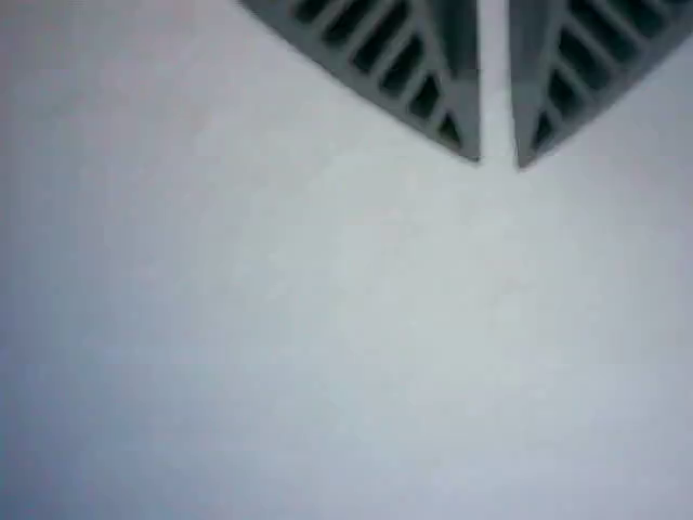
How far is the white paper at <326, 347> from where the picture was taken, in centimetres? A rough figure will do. The camera is 20 cm from the white paper at <326, 347>.
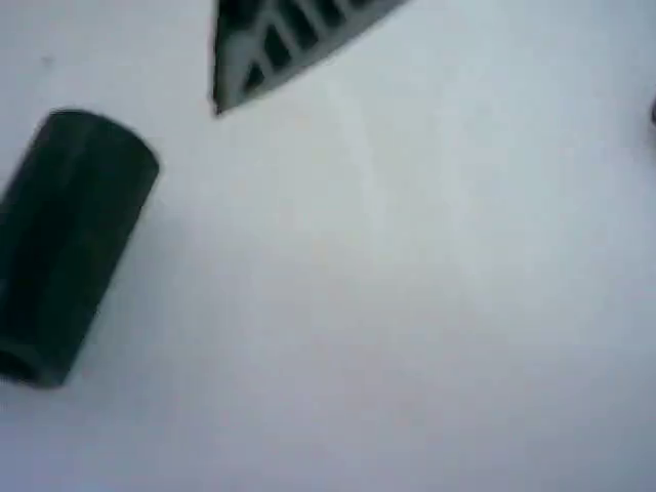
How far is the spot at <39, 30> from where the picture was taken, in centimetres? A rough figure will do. The camera is 16 cm from the spot at <39, 30>.
